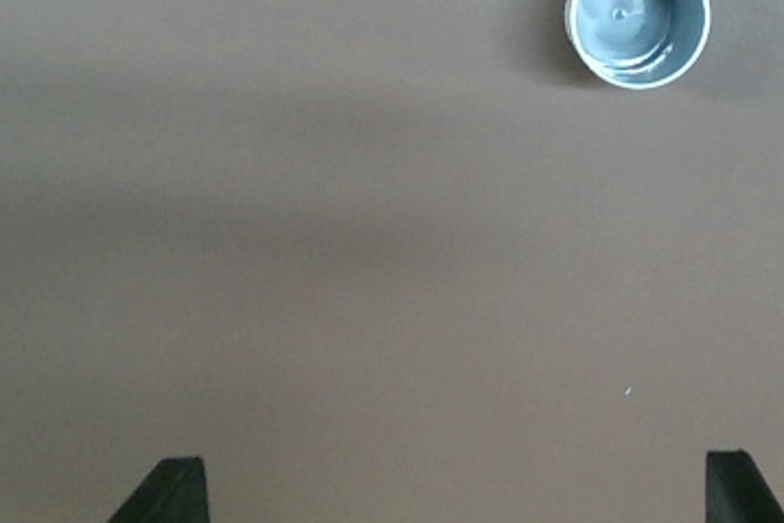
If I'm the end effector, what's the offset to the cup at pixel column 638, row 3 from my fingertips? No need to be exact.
97 mm to the right, 116 mm up, 422 mm forward

